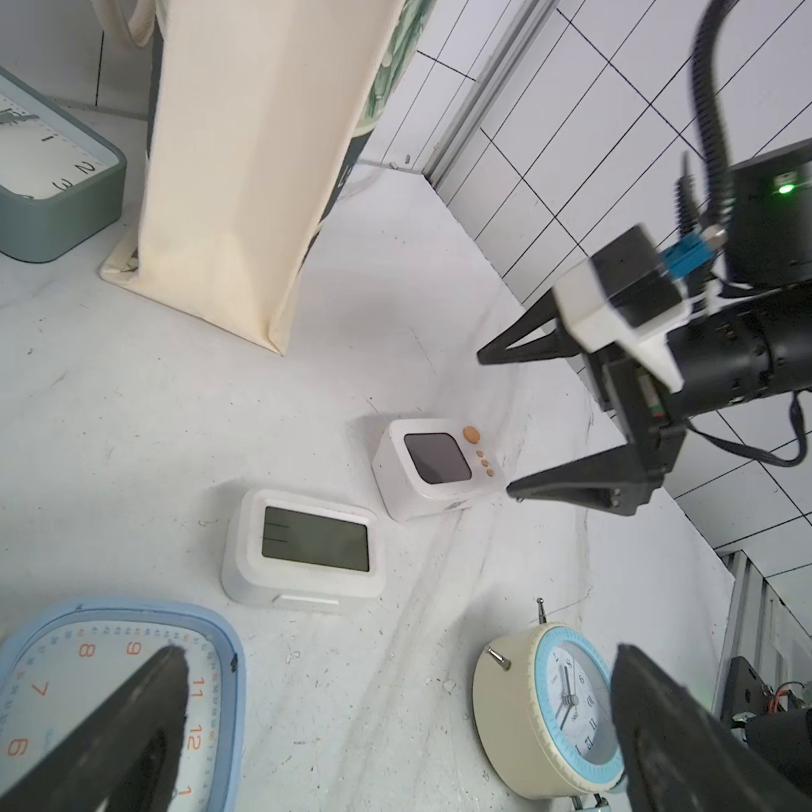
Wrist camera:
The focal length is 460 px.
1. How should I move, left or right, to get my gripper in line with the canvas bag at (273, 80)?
left
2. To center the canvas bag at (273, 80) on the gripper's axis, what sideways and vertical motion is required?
left by 5.7 cm, then up by 12.2 cm
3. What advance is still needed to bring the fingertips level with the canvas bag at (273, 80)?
20.9 cm
